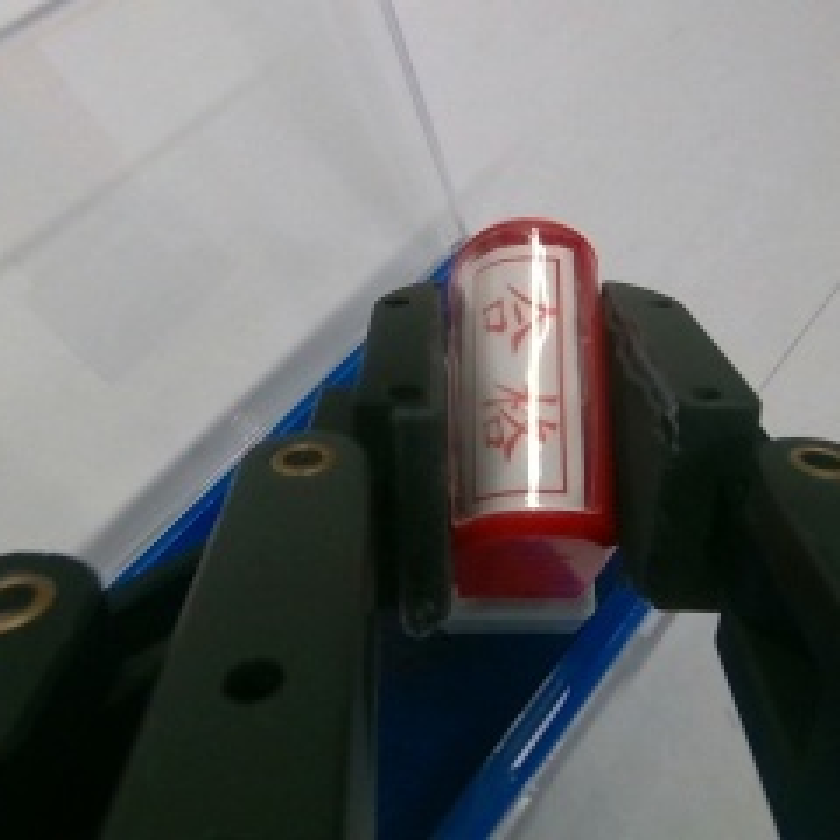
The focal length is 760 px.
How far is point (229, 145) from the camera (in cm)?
21.4
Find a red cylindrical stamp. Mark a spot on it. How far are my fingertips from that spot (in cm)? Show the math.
Where the fingertips would meet: pixel (502, 387), depth ≈ 10.8 cm
Red cylindrical stamp: pixel (526, 404), depth ≈ 10.0 cm
Ahead = object depth − fingertip depth = 10.0 − 10.8 = -0.8 cm
Right of the fingertips ≈ 0.3 cm
Down from the fingertips ≈ 0.3 cm
Straight-line distance = √(ahead² + right² + down²) = √((-0.8)² + 0.3² + 0.3²) = 0.9 cm
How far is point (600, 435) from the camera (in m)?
0.101
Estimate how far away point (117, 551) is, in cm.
16.3
